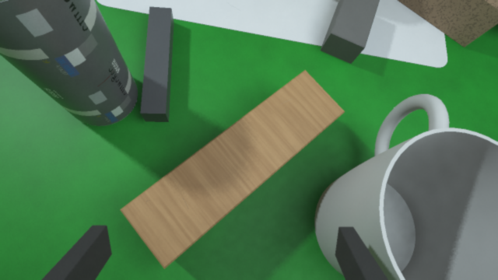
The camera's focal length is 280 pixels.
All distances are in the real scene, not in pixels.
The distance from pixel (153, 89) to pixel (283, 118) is 0.10 m.
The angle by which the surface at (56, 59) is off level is 90 degrees.
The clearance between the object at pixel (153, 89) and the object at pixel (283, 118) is 0.04 m.
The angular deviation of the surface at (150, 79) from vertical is 90 degrees.
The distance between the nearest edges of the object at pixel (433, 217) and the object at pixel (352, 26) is 0.07 m.
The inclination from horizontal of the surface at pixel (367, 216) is 89 degrees.
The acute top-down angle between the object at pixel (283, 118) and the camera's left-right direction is 41 degrees.
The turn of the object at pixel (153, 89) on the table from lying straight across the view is 88 degrees.
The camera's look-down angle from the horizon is 71 degrees.
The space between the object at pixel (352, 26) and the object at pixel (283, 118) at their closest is 0.06 m.
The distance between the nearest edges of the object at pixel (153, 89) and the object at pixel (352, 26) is 0.14 m.
